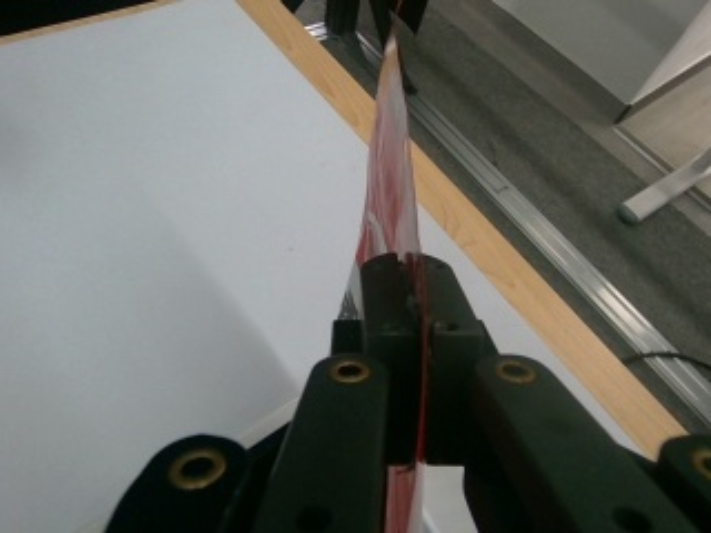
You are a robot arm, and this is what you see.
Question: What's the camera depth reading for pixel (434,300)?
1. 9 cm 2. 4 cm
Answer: 1

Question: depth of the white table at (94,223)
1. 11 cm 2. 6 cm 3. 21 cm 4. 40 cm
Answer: 4

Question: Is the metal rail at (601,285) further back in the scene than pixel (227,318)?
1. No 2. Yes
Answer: 2

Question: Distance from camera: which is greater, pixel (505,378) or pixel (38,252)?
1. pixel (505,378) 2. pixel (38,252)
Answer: 2

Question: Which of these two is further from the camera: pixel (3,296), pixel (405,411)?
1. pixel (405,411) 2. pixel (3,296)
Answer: 2

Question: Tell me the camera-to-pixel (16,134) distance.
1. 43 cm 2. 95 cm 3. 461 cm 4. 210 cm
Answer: 1

